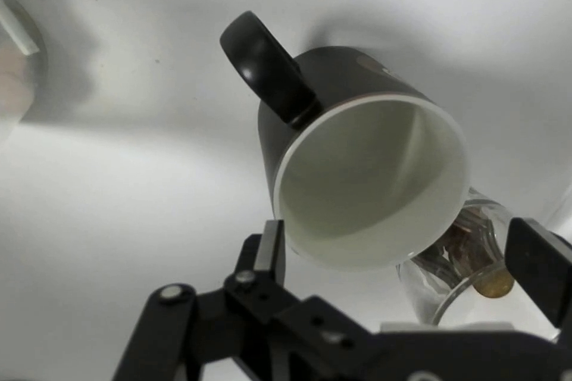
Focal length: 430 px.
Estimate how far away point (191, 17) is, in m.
0.220
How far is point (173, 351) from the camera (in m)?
0.089
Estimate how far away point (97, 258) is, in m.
0.279
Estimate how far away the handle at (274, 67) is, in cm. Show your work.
True span ≈ 1.8 cm
Edges: (250, 88), (289, 55)
Apparent span = sqrt((289 - 250)^2 + (88 - 55)^2) = 51 px
Distance from the camera = focal length * true span / apparent span = 430 * 1.8 / 51 = 15.2 cm
